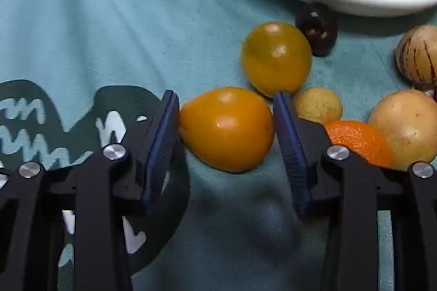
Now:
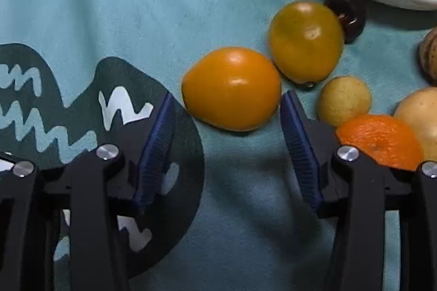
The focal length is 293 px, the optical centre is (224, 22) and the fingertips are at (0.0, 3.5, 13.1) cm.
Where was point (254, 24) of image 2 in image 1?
[232, 47]
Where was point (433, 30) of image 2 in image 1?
[406, 34]
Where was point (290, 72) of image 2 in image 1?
[263, 89]
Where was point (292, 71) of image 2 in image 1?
[264, 88]
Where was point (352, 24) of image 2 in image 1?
[324, 38]
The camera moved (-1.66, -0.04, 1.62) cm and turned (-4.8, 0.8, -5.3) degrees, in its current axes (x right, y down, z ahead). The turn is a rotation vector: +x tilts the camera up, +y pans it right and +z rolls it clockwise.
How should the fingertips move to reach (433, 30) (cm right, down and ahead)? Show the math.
Same point in image 1: (406, 34)
Lens distortion: too large to triangulate
Estimated depth: about 15.2 cm
Right of the camera: about 13.3 cm
Down from the camera: about 0.5 cm
From the fingertips = (right, down, depth) - fingertips = (13.3, 0.5, 15.2) - (0.0, 3.5, 13.1) = (13.3, -3.0, 2.1) cm
Between the fingers? no
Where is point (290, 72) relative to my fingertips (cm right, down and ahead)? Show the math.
Same point in image 1: (263, 89)
Lens distortion: small
Corrected for the turn = (263, 89) rotated by (4.8, -0.8, 5.3) degrees = (253, 67)
Parallax in x = 253 - 290 = -37 px
Pixels from centre = 253 - 224 = 29 px
Depth = (focal length * move right - pixels from centre * move ahead) / parallax = (293 * (-1.66) - 29 * 1.62) / (-37) = (-486.38 - 46.98) / (-37) = -533.36 / (-37) = 14.4 cm
Right of the camera: about 3.3 cm
Down from the camera: about 2.6 cm
From the fingertips = (right, down, depth) - fingertips = (3.3, 2.6, 14.4) - (0.0, 3.5, 13.1) = (3.3, -0.9, 1.3) cm
Between the fingers? no
